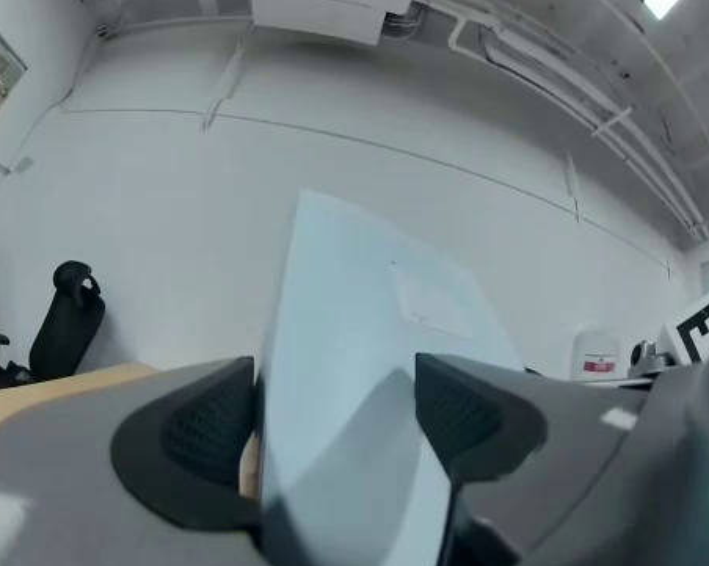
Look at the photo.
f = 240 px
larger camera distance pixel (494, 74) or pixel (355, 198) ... pixel (494, 74)
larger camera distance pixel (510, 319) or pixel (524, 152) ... pixel (524, 152)
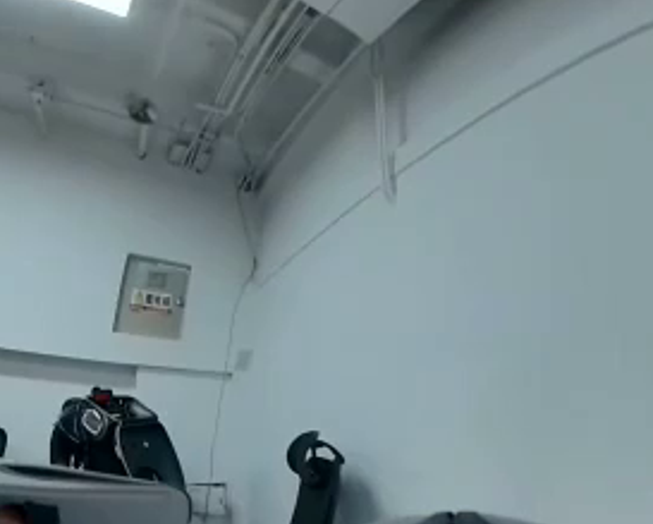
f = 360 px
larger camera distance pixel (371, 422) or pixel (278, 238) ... pixel (278, 238)
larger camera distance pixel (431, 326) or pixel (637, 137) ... pixel (431, 326)
